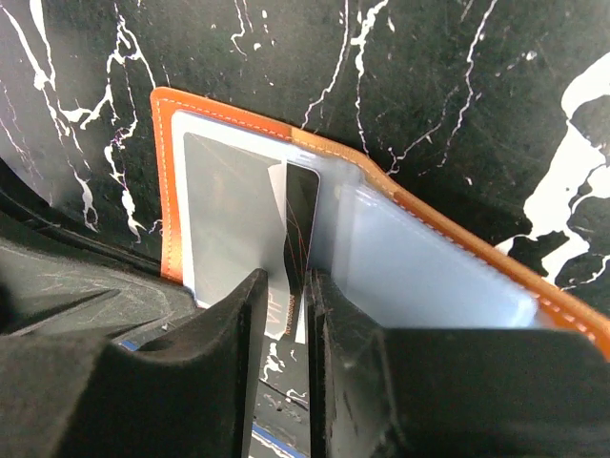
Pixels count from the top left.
Under 90 millimetres from the camera, the surface at (74,65)? Reply YES or NO.
NO

Estimate the true distance between the surface at (108,32) and the surface at (372,233). Report lengths in mm. Answer in a sentence.
The real-world distance between the surface at (108,32) and the surface at (372,233) is approximately 121 millimetres.

Where along the depth axis is the surface at (108,32), counting from the camera in mm? Answer in a sentence.
Measured from the camera, the surface at (108,32) is 137 millimetres away.

Estimate how far from the lens the surface at (297,18) is. Report lengths in mm. Answer in a sentence.
The surface at (297,18) appears at a camera distance of 103 millimetres.

closer to camera: the surface at (495,145) or the surface at (372,233)? Answer in a sentence.
Of the two, the surface at (495,145) and the surface at (372,233), the one nearest the camera is the surface at (495,145).

